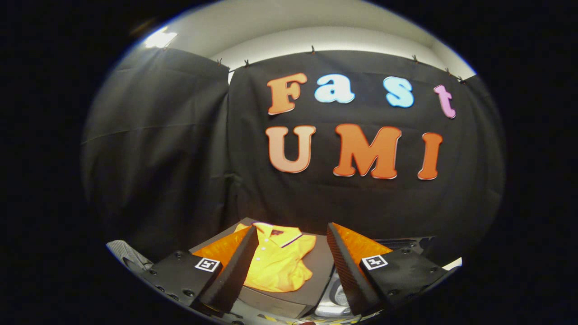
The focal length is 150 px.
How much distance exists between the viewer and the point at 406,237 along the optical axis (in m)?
0.745

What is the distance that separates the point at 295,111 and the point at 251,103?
0.421 metres

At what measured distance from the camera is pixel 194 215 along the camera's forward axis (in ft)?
2.892

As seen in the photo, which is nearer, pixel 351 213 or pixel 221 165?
pixel 351 213

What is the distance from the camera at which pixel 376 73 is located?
69.8cm

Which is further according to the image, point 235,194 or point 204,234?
point 235,194

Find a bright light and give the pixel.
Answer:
(159, 39)

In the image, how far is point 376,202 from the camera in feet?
2.719

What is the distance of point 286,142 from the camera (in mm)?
1005

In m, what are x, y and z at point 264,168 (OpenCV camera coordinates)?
(-0.216, 0.001, 1.101)

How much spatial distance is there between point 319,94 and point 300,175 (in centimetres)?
65.6

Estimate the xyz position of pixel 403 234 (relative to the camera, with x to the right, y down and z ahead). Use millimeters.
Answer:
(818, 560, 754)

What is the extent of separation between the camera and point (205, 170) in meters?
0.989

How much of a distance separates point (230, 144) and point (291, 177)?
614 millimetres

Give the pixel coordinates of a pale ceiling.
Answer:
(307, 13)

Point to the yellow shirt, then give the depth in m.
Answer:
[280, 263], 0.317 m

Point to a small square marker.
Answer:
[207,265]

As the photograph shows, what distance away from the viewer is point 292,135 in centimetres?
98.1

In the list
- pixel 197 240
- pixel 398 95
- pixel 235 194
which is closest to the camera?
pixel 398 95

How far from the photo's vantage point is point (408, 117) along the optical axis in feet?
2.227

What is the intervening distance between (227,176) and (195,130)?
0.511 m
